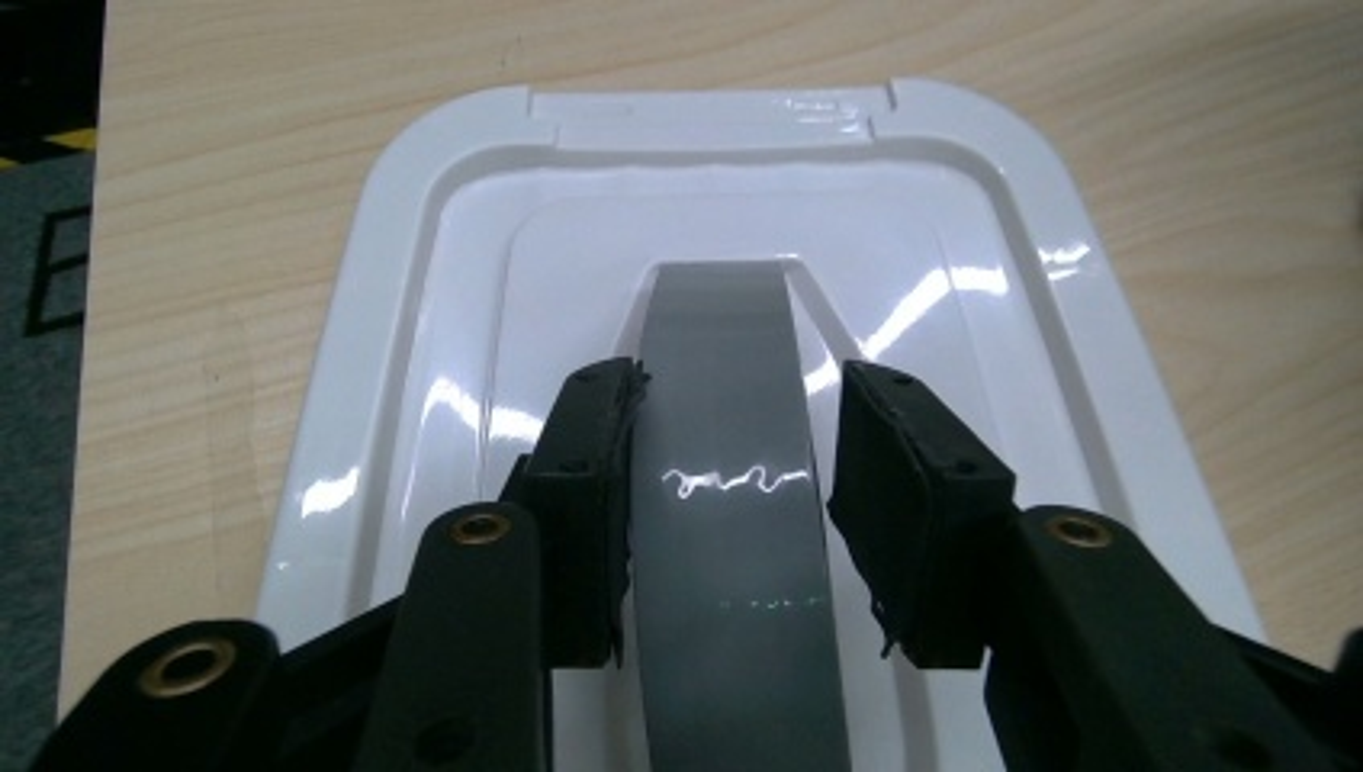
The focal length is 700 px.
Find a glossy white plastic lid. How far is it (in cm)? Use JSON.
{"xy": [892, 188], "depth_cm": 17.1}
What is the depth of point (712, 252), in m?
0.16
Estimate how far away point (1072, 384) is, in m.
0.15
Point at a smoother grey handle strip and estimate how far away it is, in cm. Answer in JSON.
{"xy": [740, 680], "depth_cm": 7.7}
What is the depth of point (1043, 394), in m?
0.15
